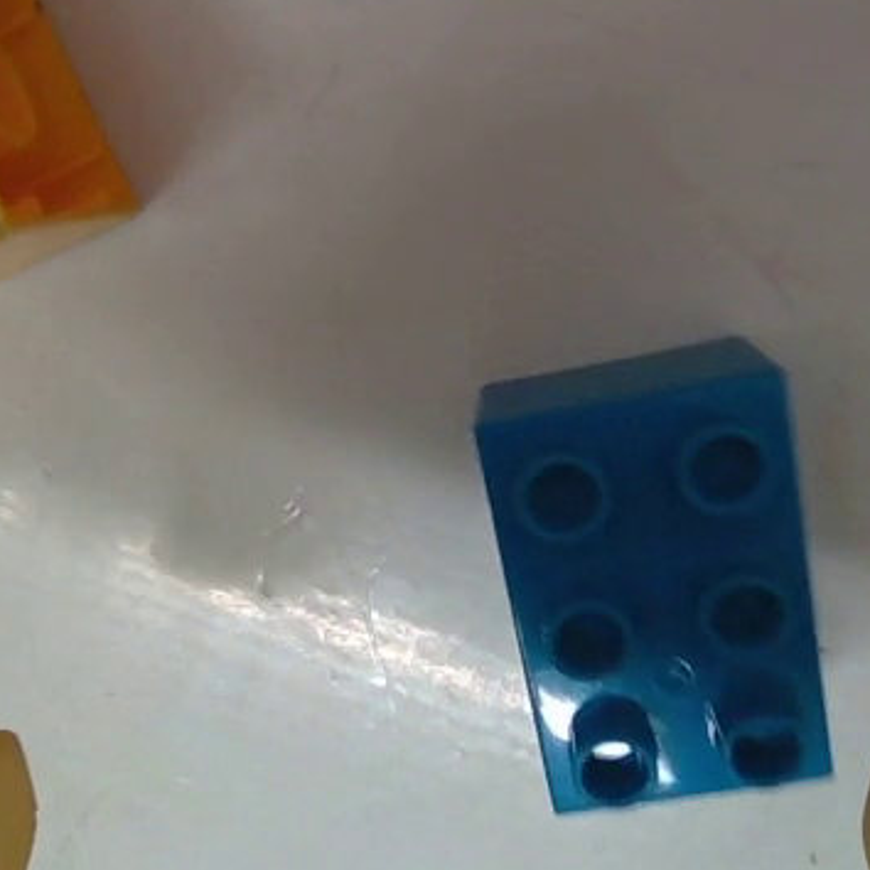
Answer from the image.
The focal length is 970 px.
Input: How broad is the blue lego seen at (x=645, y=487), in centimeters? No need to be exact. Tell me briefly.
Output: A gripper closing on the blue lego seen at (x=645, y=487) needs an opening of about 3cm.
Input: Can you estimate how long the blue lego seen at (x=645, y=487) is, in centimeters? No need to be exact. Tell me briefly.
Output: Tip to tip, the blue lego seen at (x=645, y=487) measures about 5cm.
